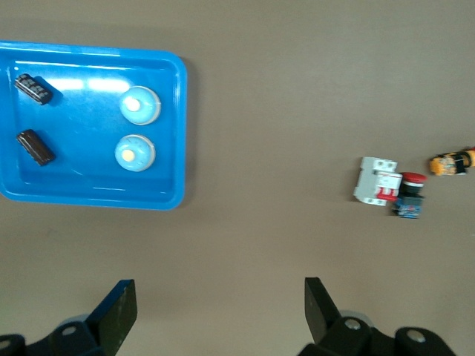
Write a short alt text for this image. A robot gripper hovers over a tan surface with a blue tray and several small objects.
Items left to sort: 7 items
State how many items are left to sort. There are 7 items left to sort.
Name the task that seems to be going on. Sorting small objects into a tray
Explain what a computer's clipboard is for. It temporarily holds copied or cut data so that it can be pasted somewhere else.
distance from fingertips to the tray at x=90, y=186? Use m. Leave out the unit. 0.446
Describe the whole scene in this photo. A shiny blue tray holding two small black objects and two round light-blue objects sits at the upper left of a plain tan surface. A few small colorful objects, including white, red, blue and orange ones, lie on the right. Two black gripper fingers reach in from the bottom edge.
